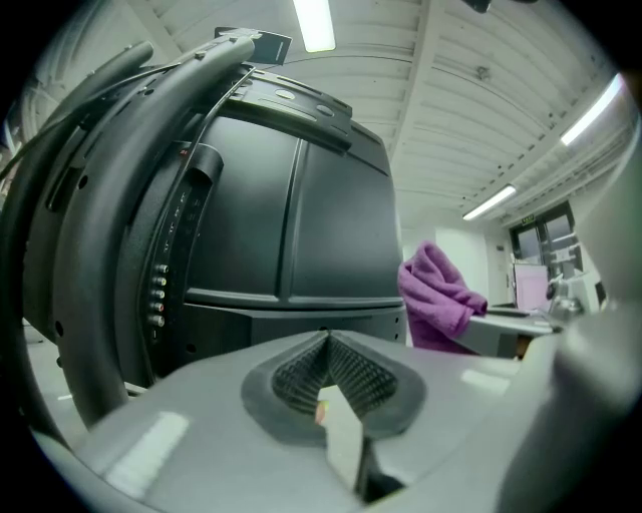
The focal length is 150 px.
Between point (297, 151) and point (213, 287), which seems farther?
point (297, 151)

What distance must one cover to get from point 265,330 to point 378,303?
19.1 cm

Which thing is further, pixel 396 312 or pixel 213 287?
pixel 396 312

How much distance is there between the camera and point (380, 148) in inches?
15.16

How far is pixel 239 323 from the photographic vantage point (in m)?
0.146

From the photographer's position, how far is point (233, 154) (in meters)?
0.196

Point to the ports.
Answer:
[157,293]

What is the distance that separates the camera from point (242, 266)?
0.580 ft

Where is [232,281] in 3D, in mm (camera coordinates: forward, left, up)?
(168, 112, -31)

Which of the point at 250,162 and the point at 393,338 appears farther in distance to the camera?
the point at 393,338

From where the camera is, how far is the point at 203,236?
16.1 centimetres

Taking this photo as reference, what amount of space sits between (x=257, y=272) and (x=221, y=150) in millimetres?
208

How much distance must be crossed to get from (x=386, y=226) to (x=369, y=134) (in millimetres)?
324

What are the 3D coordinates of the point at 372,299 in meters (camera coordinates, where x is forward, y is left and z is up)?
(0.253, -0.086, -0.077)

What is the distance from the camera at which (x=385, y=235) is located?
303 mm

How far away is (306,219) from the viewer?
22.9 centimetres

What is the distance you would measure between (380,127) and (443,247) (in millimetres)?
2548

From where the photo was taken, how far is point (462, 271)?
2.436 m
